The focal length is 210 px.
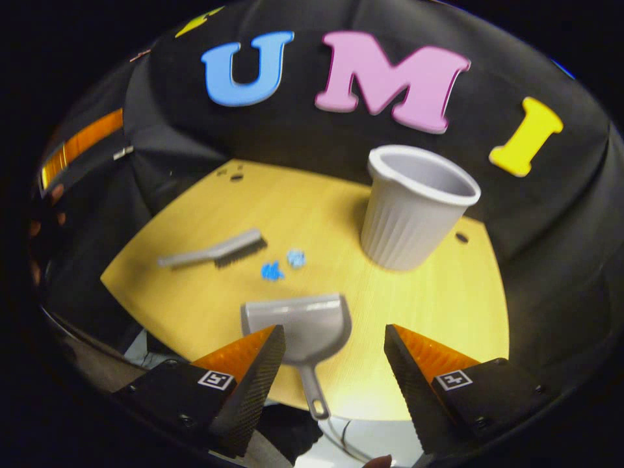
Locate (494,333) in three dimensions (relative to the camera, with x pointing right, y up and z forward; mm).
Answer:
(438, -278, 302)

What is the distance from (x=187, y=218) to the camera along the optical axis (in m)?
0.58

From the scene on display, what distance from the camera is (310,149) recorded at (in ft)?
2.07

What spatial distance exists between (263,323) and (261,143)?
65.1 centimetres

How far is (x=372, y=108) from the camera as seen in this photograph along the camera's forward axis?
427 mm

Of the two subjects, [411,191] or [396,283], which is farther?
[396,283]

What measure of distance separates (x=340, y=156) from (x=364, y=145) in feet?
0.30

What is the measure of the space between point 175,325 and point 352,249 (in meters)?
0.47

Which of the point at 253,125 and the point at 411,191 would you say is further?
the point at 253,125

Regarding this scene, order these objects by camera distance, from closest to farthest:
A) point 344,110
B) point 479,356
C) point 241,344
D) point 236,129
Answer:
point 241,344 → point 479,356 → point 344,110 → point 236,129

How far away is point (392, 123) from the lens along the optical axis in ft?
1.46

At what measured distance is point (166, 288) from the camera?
1.288ft

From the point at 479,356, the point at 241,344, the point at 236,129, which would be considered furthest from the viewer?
the point at 236,129

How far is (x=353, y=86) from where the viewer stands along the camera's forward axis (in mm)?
391

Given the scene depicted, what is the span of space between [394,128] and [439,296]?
0.50 m

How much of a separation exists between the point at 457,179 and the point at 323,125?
0.41 meters

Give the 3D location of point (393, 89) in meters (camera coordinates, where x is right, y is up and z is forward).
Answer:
(0.178, 0.393, 0.349)

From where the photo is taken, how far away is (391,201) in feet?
1.10

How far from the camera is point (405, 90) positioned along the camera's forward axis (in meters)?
0.34

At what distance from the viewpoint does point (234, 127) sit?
639 mm

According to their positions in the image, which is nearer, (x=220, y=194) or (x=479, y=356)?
(x=479, y=356)

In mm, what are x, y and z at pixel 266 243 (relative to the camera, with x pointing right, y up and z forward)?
(-112, -26, 504)

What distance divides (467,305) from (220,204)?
2.569 ft
